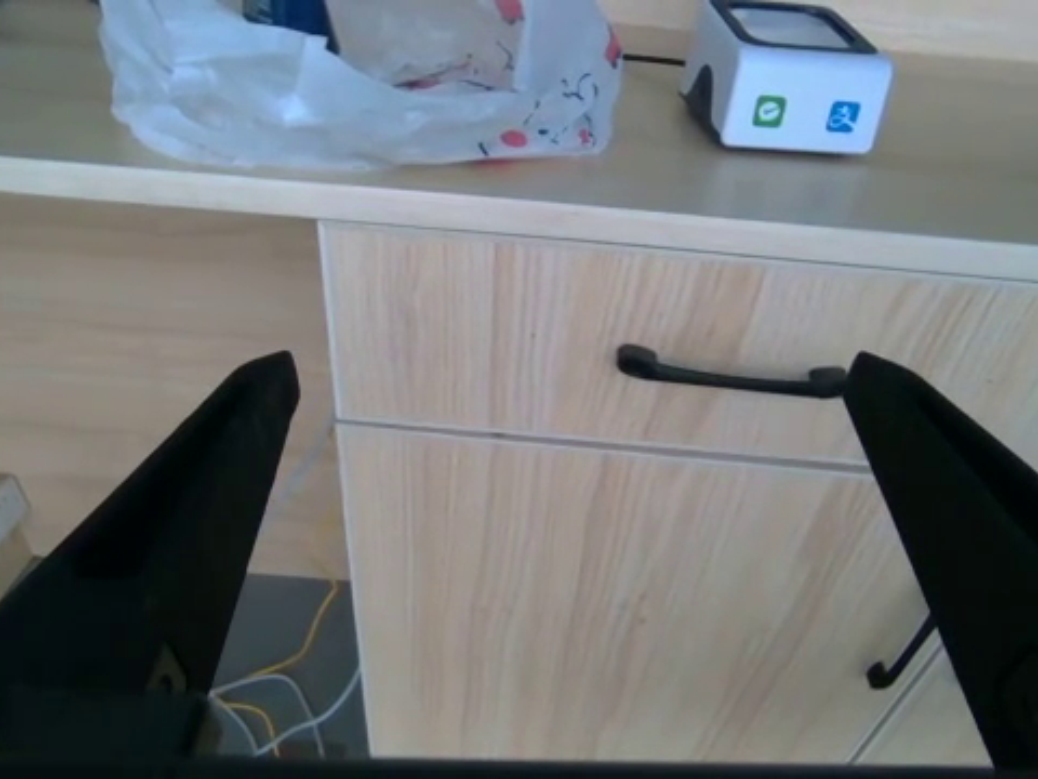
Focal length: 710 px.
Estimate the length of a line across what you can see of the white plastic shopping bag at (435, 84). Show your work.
Real span ≈ 27.9 cm
Edges: (115, 84), (619, 84)
Span in pixels = 619 - 115 = 504 px
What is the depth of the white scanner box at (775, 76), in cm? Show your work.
Real span ≈ 12.4 cm
Edges: (687, 71), (890, 83)
Span in pixels = √((890 - 687)² + (83 - 71)²) = 203 px
Distance from the camera = focal length × real span / span in pixels = 710 × 12.4 / 203 = 43.4 cm
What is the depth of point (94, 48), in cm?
51.2
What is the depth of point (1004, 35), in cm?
72.7
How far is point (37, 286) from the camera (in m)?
0.927
